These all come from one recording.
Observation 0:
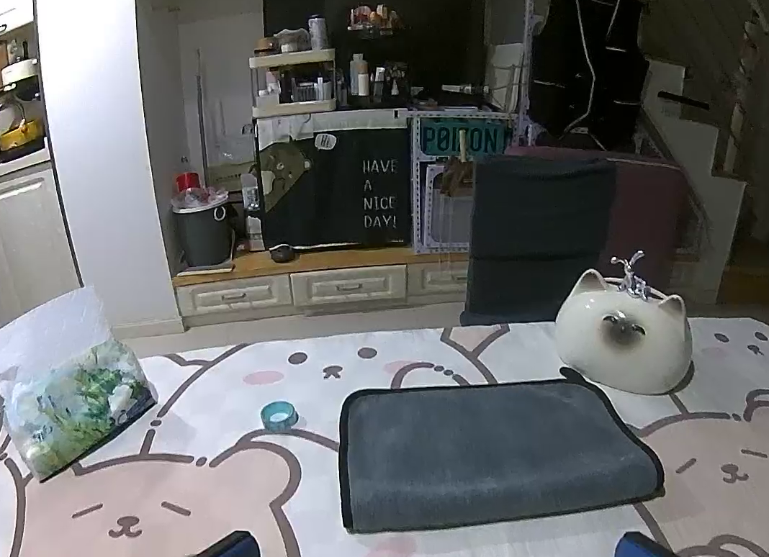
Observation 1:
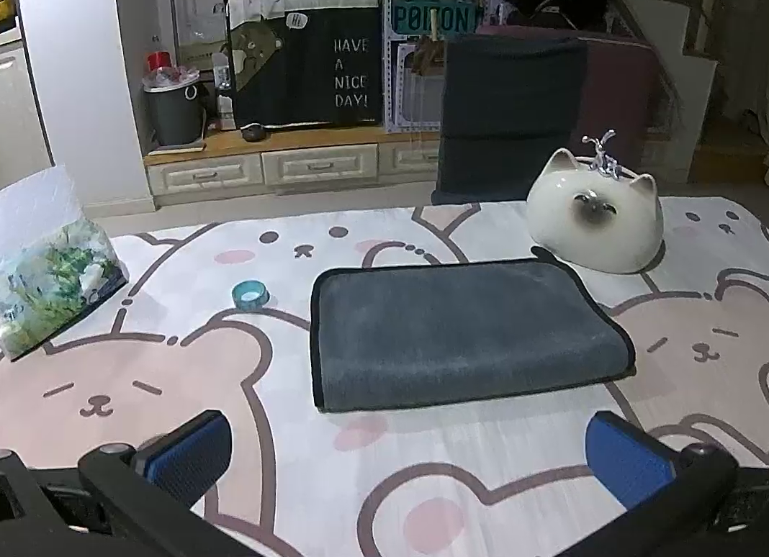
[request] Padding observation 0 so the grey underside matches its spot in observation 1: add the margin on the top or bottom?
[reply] bottom
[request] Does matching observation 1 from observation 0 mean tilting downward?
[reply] yes
